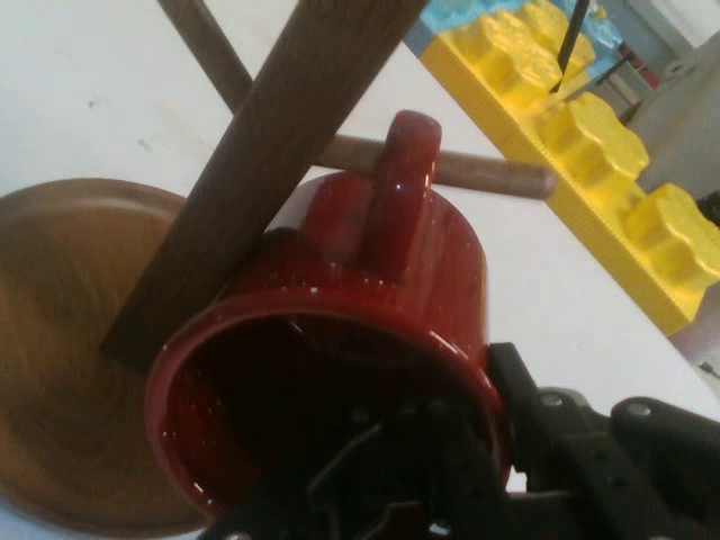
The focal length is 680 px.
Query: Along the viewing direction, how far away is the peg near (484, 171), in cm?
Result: 17.5cm
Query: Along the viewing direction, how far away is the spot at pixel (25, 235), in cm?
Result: 24.9cm
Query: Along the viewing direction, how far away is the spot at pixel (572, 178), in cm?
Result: 79.4cm
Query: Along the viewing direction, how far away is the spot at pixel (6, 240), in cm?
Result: 24.4cm
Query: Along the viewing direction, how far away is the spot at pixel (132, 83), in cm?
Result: 35.4cm
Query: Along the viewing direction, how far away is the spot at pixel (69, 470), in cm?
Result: 22.6cm
